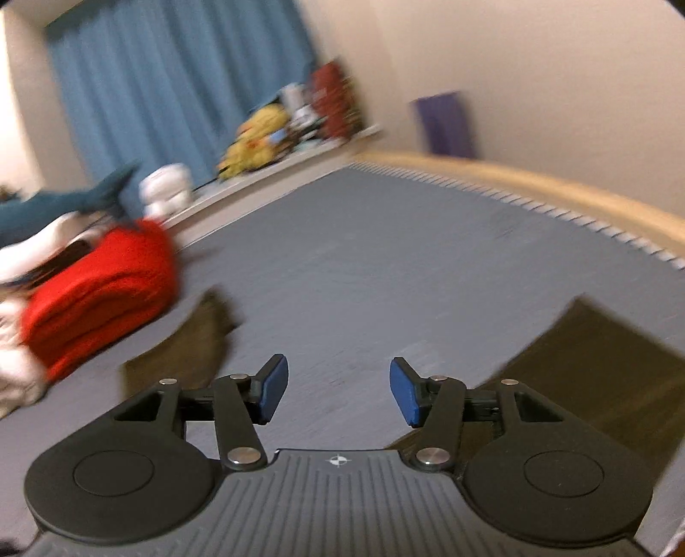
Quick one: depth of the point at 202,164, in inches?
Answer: About 68.1 in
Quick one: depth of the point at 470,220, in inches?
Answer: About 25.9 in
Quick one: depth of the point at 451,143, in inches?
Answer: About 44.6 in
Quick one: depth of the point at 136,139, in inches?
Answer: About 58.5 in
